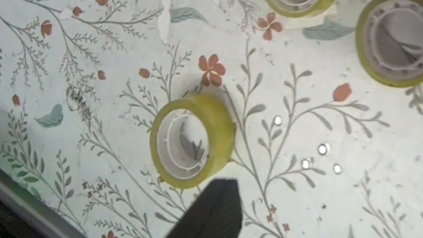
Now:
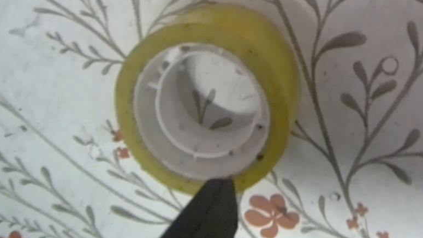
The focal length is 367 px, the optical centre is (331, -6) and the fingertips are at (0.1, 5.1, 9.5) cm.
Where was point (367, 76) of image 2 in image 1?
[268, 127]
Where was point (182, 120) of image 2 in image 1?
[183, 156]
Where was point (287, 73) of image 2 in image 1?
[223, 126]
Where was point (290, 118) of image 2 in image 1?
[224, 150]
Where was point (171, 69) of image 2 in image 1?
[173, 127]
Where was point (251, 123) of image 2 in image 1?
[204, 153]
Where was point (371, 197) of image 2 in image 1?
[277, 201]
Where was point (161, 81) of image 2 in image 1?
[168, 134]
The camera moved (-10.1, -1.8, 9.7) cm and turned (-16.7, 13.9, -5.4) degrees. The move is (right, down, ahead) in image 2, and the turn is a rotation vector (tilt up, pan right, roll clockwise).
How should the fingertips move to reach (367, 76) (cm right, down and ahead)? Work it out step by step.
Match in image 1: (268, 127)
Lens distortion: small
Corrected for the turn = (268, 127) rotated by (16.7, -13.9, 5.4) degrees = (169, 9)
Disparity in x = 169 − 367 = -198 px
Pixels from centre = 169 − 331 = -162 px
Depth = (focal length × move right − pixels from centre × move ahead) ÷ disparity = (367 × (-10.1) − (-162) × 9.7) ÷ (-198) = (-3706.7 − (-1571.4)) ÷ (-198) = -2135.3 ÷ (-198) = 10.8 cm
Right of the camera = (x − centre x) × depth ÷ focal length = (367 − 331) × 10.8 ÷ 367 = 1.1 cm
Down from the camera = (y − centre y) × depth ÷ focal length = (76 − (-6)) × 10.8 ÷ 367 = 2.4 cm
Offset = (right, down, depth) − fingertips = (1.1, 2.4, 10.8) − (0.1, 5.1, 9.5) = (1.0, -2.7, 1.3) cm
Between the fingers? no
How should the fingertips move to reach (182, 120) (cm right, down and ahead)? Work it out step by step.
Match in image 1: (183, 156)
Lens distortion: small
Corrected for the turn = (183, 156) rotated by (16.7, -13.9, 5.4) degrees = (72, 34)
Disparity in x = 72 − 182 = -110 px
Pixels from centre = 72 − 331 = -259 px
Depth = (focal length × move right − pixels from centre × move ahead) ÷ disparity = (367 × (-10.1) − (-259) × 9.7) ÷ (-110) = (-3706.7 − (-2512.3)) ÷ (-110) = -1194.4 ÷ (-110) = 10.9 cm
Right of the camera ≈ -4.4 cm
Down from the camera ≈ 3.5 cm
Offset = (right, down, depth) − fingertips = (-4.4, 3.5, 10.9) − (0.1, 5.1, 9.5) = (-4.5, -1.6, 1.4) cm
Between the fingers? no
